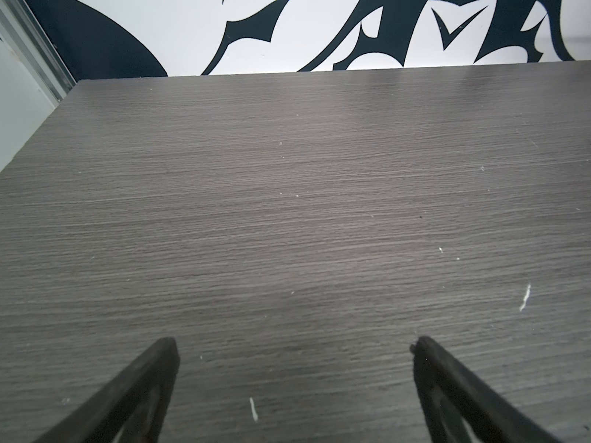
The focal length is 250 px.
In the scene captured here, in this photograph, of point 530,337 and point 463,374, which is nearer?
point 463,374

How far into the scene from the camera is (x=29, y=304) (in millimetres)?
163

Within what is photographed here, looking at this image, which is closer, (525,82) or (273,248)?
(273,248)

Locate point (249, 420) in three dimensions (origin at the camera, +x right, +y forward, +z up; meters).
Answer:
(-0.024, 0.132, -0.096)

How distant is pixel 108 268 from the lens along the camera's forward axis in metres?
0.179

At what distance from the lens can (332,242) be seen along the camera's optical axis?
195 mm

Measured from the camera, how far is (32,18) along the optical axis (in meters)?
0.310

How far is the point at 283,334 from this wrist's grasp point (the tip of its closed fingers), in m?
0.063

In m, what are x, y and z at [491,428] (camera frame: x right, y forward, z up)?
(0.047, 0.062, -0.047)

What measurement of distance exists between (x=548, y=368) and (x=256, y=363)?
0.168 meters

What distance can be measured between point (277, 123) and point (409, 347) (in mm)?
243

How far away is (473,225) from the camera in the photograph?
20.6 cm

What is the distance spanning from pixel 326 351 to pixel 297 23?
39.8 centimetres

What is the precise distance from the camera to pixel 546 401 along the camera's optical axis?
0.139 m

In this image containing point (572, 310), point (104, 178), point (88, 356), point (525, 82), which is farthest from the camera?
point (525, 82)

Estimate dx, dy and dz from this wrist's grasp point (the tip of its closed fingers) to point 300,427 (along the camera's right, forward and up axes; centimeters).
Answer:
(0.4, 3.5, -5.1)

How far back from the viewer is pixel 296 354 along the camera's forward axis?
15.0cm

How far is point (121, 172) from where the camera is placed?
9.41 inches

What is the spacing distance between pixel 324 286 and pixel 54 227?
22.2cm

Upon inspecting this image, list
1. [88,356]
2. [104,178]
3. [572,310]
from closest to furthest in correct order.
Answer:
[88,356] < [572,310] < [104,178]

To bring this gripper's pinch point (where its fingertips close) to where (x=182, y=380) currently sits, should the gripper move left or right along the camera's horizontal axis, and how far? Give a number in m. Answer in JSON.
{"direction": "left", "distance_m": 0.061}

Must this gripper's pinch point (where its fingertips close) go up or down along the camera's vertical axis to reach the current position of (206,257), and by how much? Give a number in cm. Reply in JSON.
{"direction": "up", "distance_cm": 2.3}

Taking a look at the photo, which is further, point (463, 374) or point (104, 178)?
point (104, 178)

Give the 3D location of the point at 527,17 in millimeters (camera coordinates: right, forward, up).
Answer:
(359, 376, 297)

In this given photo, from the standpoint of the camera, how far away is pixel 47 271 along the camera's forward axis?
0.580ft

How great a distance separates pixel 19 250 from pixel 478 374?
324mm

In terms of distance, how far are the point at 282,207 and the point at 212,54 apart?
298 mm
